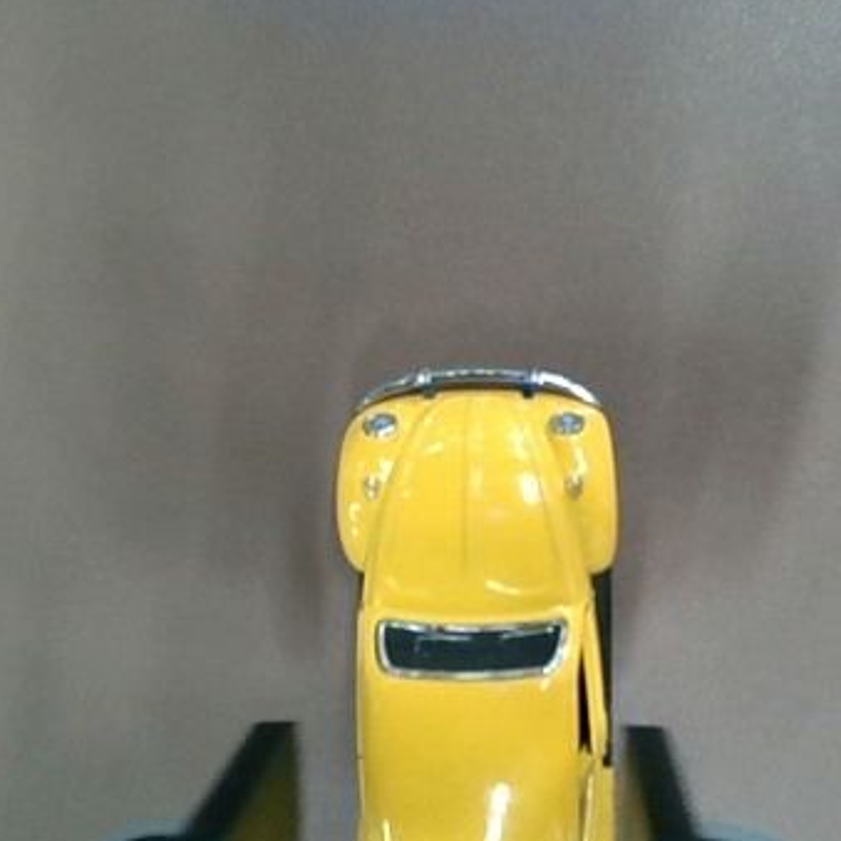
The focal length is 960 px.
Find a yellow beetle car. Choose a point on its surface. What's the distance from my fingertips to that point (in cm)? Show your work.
Where the fingertips would meet: at (466, 775), depth ≈ 16.4 cm
Yellow beetle car: at (477, 477), depth ≈ 15.4 cm
Ahead = object depth − fingertip depth = 15.4 − 16.4 = -1.0 cm
Right of the fingertips ≈ 0.2 cm
Down from the fingertips ≈ -5.1 cm
Straight-line distance = √(ahead² + right² + down²) = √((-1.0)² + 0.2² + (-5.1)²) = 5.2 cm
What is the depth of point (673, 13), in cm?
16.5
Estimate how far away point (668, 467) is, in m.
0.18
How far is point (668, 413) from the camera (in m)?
0.18
